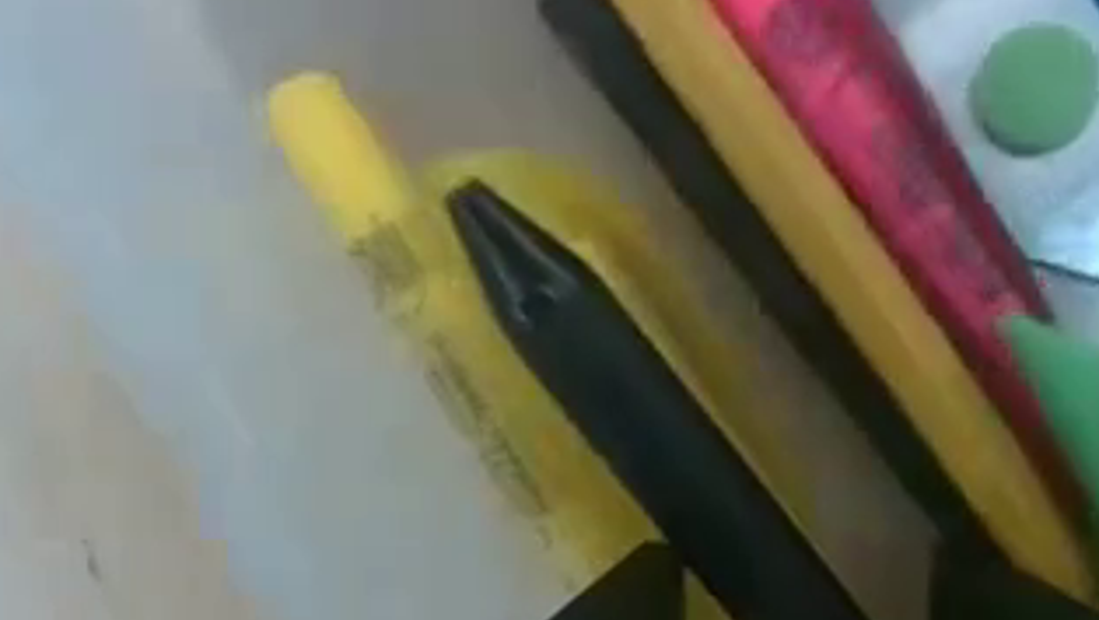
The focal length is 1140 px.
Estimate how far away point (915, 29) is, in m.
0.107
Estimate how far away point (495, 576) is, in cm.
12.8
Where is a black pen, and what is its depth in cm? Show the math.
Location: (589, 355)
Opposite edges: (698, 574), (780, 509)
Apparent size = sqrt((780 - 698)^2 + (574 - 509)^2) = 105 px
Actual size: about 1.0 cm
Distance from the camera = focal length * actual size / apparent size = 1140 * 1.0 / 105 = 10.9 cm
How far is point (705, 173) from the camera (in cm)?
11.6
